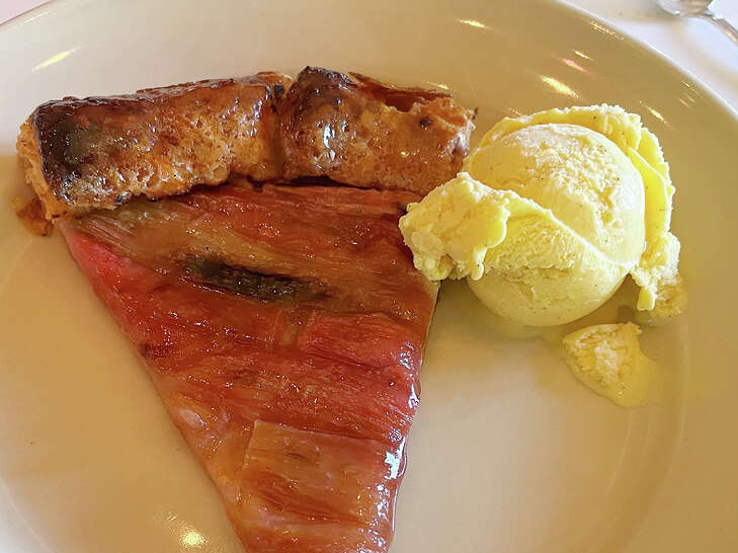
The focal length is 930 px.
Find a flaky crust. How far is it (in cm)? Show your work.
Position in the image: (239, 137)
Endpoints: (16, 151), (472, 126)
Span in pixels = √((472 - 16)² + (151 - 126)²) = 457 px
True span ≈ 11.7 cm
Depth = focal length · true span / span in pixels = 930 · 11.7 / 457 = 23.8 cm
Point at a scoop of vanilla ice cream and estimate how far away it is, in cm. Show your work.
Position in the image: (651, 174)
Endpoints: (571, 106), (682, 303)
Span in pixels = √((682 - 571)² + (303 - 106)²) = 226 px
True span ≈ 5.6 cm
Depth = focal length · true span / span in pixels = 930 · 5.6 / 226 = 23.0 cm
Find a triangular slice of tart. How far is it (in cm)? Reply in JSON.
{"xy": [280, 374], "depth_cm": 21.8}
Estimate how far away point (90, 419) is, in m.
0.219
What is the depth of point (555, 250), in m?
0.213
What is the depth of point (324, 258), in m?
0.232
